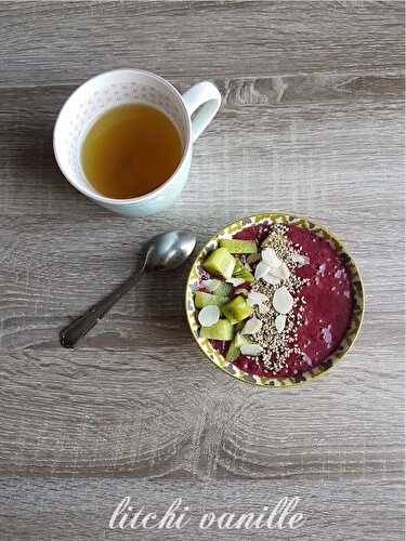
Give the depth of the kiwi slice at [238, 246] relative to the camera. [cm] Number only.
67.2
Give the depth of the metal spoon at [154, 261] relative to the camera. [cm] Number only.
68.3
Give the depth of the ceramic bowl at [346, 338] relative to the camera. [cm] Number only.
66.4
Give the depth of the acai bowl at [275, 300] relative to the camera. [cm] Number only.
67.2
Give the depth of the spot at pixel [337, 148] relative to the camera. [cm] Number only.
70.5
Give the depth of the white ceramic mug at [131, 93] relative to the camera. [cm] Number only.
65.5
